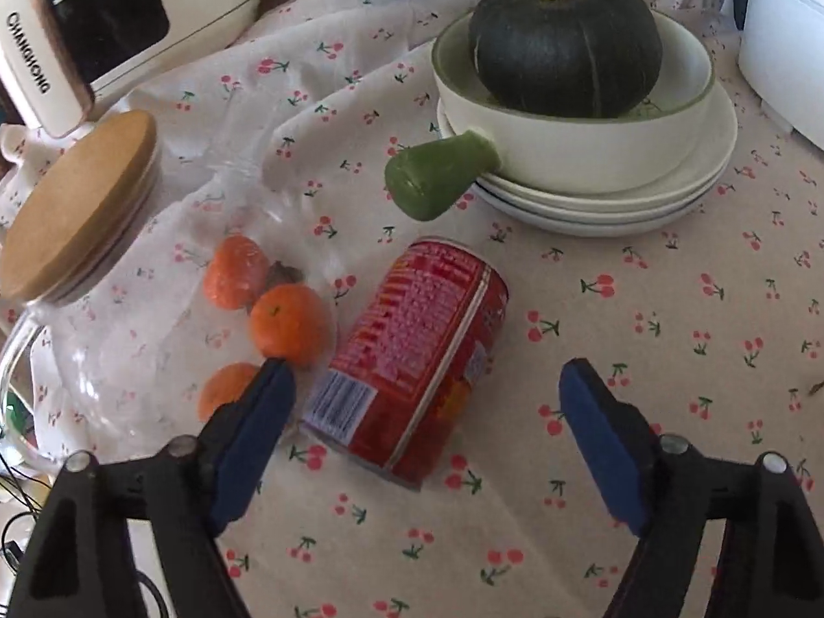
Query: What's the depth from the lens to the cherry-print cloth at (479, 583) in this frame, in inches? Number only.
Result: 4.4
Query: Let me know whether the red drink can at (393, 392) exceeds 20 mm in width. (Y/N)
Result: Y
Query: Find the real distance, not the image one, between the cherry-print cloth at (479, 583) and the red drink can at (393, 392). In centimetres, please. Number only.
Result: 8.7
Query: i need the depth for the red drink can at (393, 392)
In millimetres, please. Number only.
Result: 118
